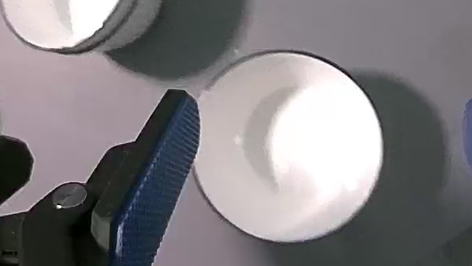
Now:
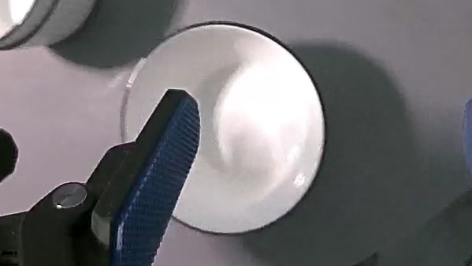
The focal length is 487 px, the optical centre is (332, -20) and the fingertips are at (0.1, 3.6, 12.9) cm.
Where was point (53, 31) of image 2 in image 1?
[117, 40]
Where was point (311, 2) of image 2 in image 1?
[366, 36]
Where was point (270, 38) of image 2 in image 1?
[338, 69]
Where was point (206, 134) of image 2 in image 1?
[258, 149]
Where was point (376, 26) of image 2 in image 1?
[423, 62]
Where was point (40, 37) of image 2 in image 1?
[105, 45]
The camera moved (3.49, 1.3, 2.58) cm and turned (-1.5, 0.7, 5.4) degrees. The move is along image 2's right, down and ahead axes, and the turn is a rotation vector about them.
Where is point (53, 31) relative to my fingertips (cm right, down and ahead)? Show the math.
Match in image 1: (117, 40)
Lens distortion: too large to triangulate
Estimated depth ≈ 27.0 cm
Right of the camera ≈ -17.6 cm
Down from the camera ≈ 3.2 cm
From the fingertips = (right, down, depth) - fingertips = (-17.6, 3.2, 27.0) - (0.1, 3.6, 12.9) = (-17.7, -0.4, 14.1) cm
Would the fingertips close on that exact spot? no
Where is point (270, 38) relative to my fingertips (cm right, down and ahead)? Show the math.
Match in image 1: (338, 69)
Lens distortion: small
Corrected for the turn = (338, 69) rotated by (1.5, -0.7, -5.4) degrees = (340, 55)
Disparity in x = 340 - 270 = 70 px
Pixels from centre = 340 - 332 = 8 px
Depth = (focal length · move right - pixels from centre · move ahead) / disparity = (487 · 3.49 - 8 · 2.58) / 70 = (1699.63 - 20.64) / 70 = 1678.99 / 70 = 24.0 cm
Right of the camera = (x - centre x) · depth / focal length = (270 - 332) · 24.0 / 487 = -3.1 cm
Down from the camera = (y - centre y) · depth / focal length = (38 - (-20)) · 24.0 / 487 = 2.9 cm
From the fingertips = (right, down, depth) - fingertips = (-3.1, 2.9, 24.0) - (0.1, 3.6, 12.9) = (-3.2, -0.7, 11.1) cm
Would the fingertips close on that exact spot? no
